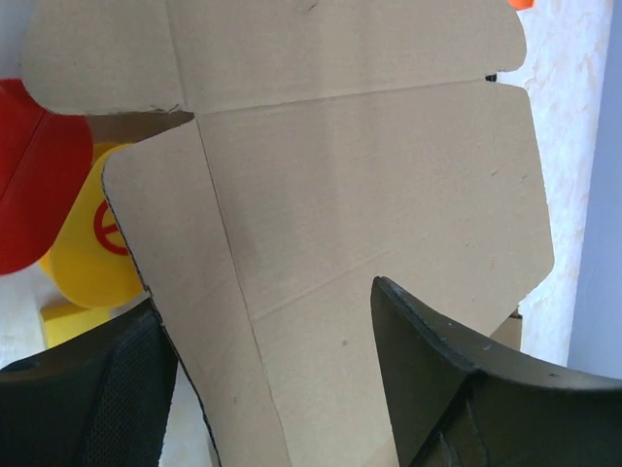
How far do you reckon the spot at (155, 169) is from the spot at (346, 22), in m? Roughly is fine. 0.12 m.
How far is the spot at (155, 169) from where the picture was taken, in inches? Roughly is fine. 5 in.
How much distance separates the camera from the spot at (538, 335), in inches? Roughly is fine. 23 in.
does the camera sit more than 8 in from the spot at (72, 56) No.
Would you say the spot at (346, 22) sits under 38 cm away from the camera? Yes.
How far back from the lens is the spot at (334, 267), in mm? 196 mm.
